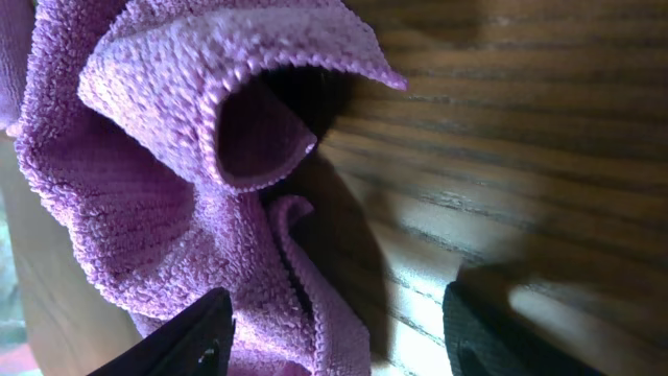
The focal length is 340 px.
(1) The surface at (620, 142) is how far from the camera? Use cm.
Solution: About 6.7 cm
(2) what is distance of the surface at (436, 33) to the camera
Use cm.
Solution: About 8.6 cm
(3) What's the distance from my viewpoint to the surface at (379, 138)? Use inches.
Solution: About 4.0 in
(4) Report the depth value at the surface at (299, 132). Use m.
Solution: About 0.109 m
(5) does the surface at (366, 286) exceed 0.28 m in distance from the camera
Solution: No
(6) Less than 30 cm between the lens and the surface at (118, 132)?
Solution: Yes
